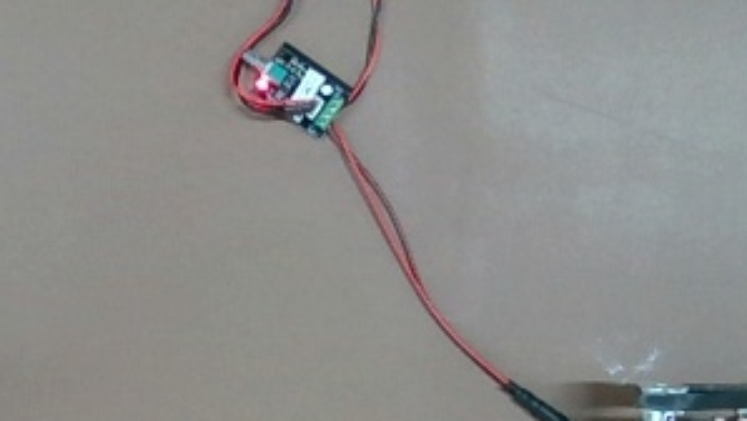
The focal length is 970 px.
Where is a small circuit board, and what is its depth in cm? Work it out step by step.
Pixel: (292, 78)
Edges: (268, 66), (338, 115)
Apparent span = √((338 − 268)² + (115 − 66)²) = 85 px
Physical span ≈ 4.9 cm
Distance from the camera = focal length × physical span / apparent span = 970 × 4.9 / 85 = 55.9 cm
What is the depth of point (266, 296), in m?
0.592
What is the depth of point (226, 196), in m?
0.583
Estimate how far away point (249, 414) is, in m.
0.602
